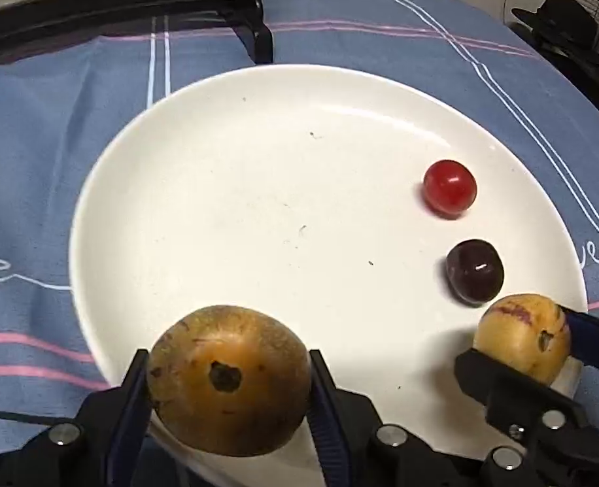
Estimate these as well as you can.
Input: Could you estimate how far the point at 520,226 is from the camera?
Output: Maybe 0.218m.
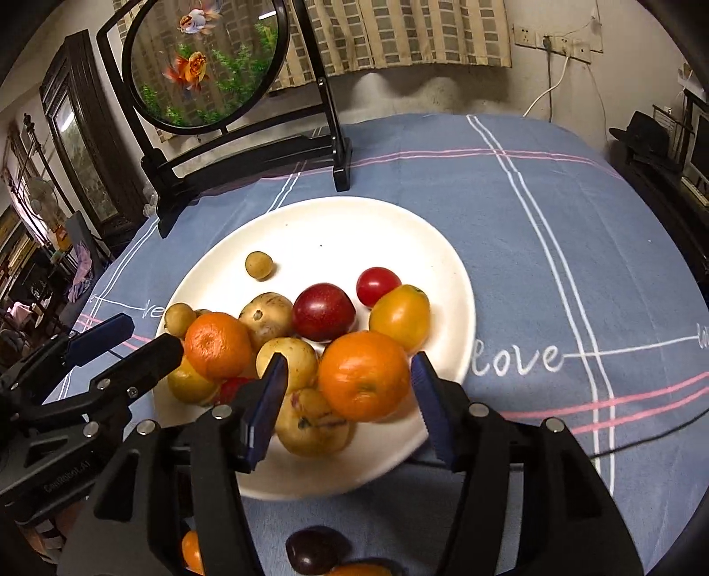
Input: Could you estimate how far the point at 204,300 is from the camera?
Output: Maybe 0.240m.
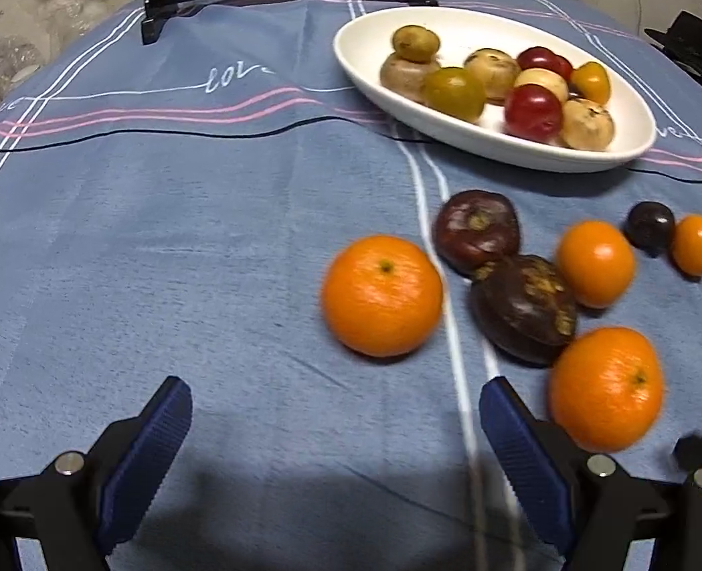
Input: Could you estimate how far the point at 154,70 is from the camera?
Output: Maybe 0.304m.
